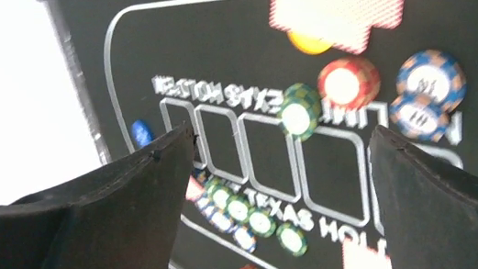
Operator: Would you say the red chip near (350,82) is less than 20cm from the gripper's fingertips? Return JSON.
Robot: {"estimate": true}
